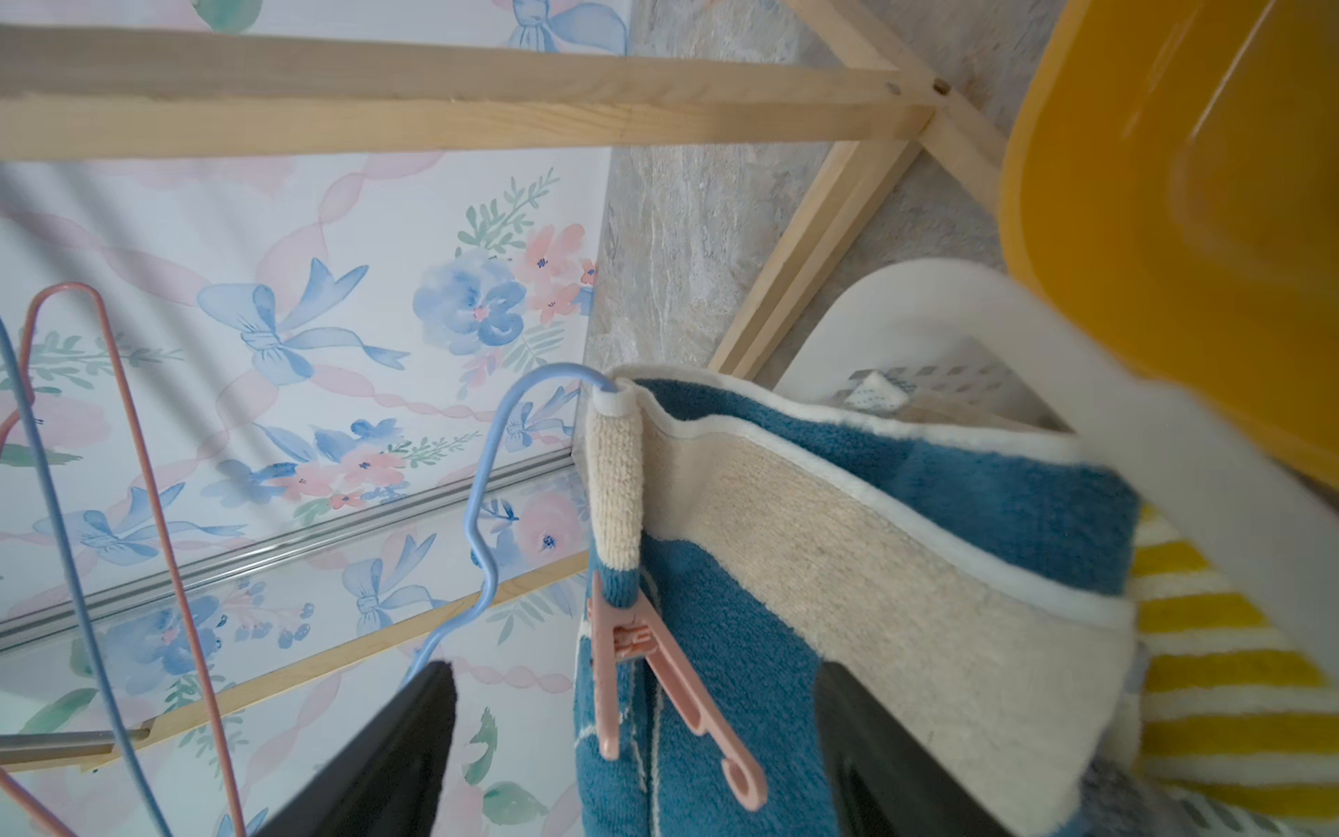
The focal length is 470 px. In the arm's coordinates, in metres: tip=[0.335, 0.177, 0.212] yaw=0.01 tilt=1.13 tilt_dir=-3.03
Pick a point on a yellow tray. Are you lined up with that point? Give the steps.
Yellow tray: at (1169, 187)
Going straight down, the gripper lands at: (923, 549)
Error right in the image ≈ -0.022 m, ignoring height (the point only appears right of the landing spot because of the viewpoint)
Error up in the image ≈ 0.075 m
Image right, in the arm's axes = (cos(yaw), sin(yaw)) = (cos(0.01), sin(0.01)) = (1.000, 0.010)
Image up, in the arm's axes = (-sin(yaw), cos(yaw)) = (-0.010, 1.000)
Move = error right × image right + error up × image up = -0.022 × (1.000, 0.010) + 0.075 × (-0.010, 1.000) = (-0.023, 0.075) m
Goal = tip + move = (0.335, 0.177) + (-0.023, 0.075) = (0.312, 0.252) m
Distance to move = √((-0.023)² + 0.075²) = 0.078 m
Lined up (within 0.02 m)? 0.078 ≥ 0.02, so no
